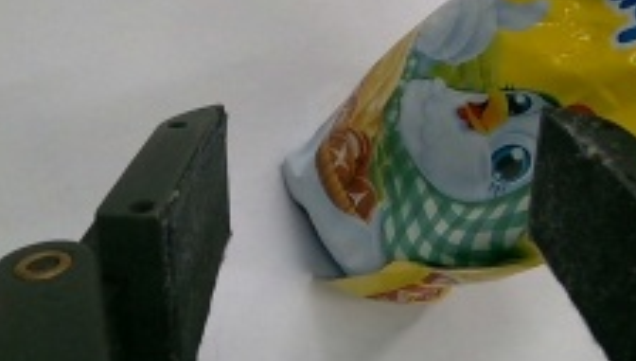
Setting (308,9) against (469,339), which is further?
(308,9)

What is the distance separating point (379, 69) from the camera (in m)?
0.184

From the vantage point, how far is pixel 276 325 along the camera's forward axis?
7.27 inches

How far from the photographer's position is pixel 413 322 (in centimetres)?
20.7

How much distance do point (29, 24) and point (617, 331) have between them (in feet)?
0.577

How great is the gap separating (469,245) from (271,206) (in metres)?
0.077

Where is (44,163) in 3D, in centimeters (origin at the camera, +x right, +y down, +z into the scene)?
(-7.6, -0.5, 17.1)

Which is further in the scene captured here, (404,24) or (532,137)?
(404,24)

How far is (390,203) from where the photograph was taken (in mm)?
170

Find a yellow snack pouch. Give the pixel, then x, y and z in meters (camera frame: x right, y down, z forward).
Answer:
[628, 46], at (0.066, -0.028, 0.129)

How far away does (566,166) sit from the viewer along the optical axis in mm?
93

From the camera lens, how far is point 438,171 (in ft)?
0.519

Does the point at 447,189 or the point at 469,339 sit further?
the point at 469,339

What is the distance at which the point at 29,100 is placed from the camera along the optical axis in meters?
0.175

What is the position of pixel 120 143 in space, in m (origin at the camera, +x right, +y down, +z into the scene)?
(-0.059, -0.011, 0.183)

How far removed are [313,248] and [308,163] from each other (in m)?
0.028

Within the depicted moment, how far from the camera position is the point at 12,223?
16.2cm

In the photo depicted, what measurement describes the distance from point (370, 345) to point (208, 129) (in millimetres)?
121
